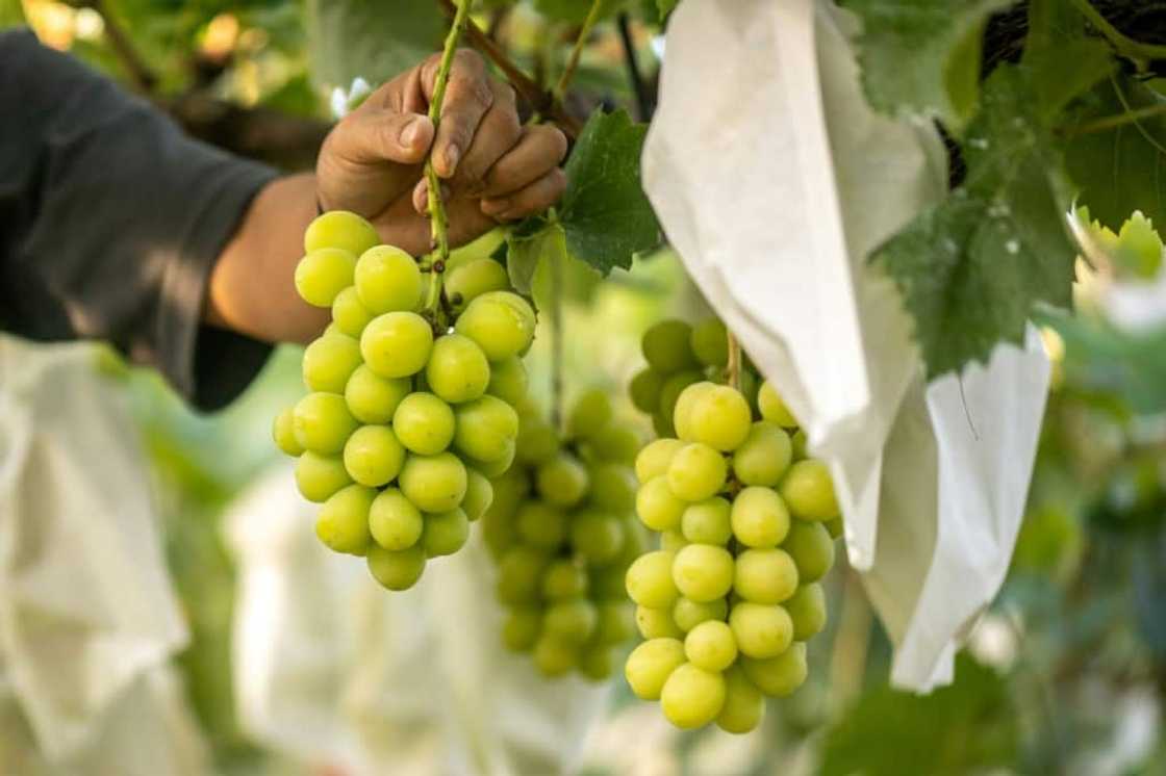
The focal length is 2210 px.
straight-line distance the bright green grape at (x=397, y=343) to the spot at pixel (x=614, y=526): 0.384 m
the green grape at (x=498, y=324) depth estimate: 0.857 m
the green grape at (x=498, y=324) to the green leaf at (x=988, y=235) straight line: 0.192 m
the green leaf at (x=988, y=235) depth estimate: 0.796 m
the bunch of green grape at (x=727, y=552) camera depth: 0.872 m
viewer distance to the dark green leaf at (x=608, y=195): 0.944 m
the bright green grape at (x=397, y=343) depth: 0.828 m
